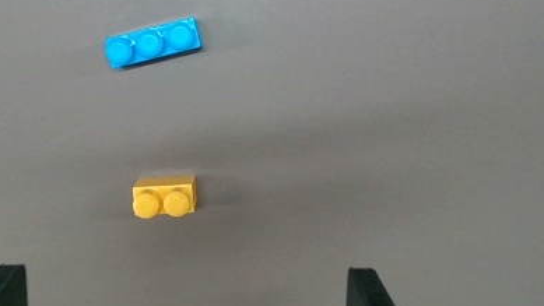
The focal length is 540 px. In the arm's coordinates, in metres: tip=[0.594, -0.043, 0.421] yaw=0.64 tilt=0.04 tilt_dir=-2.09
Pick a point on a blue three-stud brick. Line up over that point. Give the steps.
Blue three-stud brick: at (171, 39)
Where the gripper would land: (228, 90)
Gap right in the image ≈ -0.055 m
Gap up in the image ≈ 0.058 m
Image right, in the arm's axes = (cos(yaw), sin(yaw)) = (cos(0.64), sin(0.64)) = (0.802, 0.597)
Image up, in the arm's axes = (-sin(yaw), cos(yaw)) = (-0.597, 0.802)
Move = gap right × image right + gap up × image up = -0.055 × (0.802, 0.597) + 0.058 × (-0.597, 0.802) = (-0.079, 0.014) m
Goal = tip + move = (0.594, -0.043) + (-0.079, 0.014) = (0.515, -0.029) m
Distance to move = √((-0.079)² + 0.014²) = 0.080 m
Already lined up (within 0.02 m)? 0.080 ≥ 0.02, so no
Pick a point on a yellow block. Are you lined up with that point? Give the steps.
Yellow block: at (168, 194)
Where the gripper would land: (228, 90)
Gap right in the image ≈ -0.063 m
Gap up in the image ≈ -0.099 m
Image right, in the arm's axes = (cos(yaw), sin(yaw)) = (cos(0.64), sin(0.64)) = (0.802, 0.597)
Image up, in the arm's axes = (-sin(yaw), cos(yaw)) = (-0.597, 0.802)
Move = gap right × image right + gap up × image up = -0.063 × (0.802, 0.597) + (-0.099) × (-0.597, 0.802) = (0.009, -0.117) m
Goal = tip + move = (0.594, -0.043) + (0.009, -0.117) = (0.603, -0.160) m
Distance to move = √(0.009² + (-0.117)²) = 0.117 m
Lined up (within 0.02 m)? 0.117 ≥ 0.02, so no
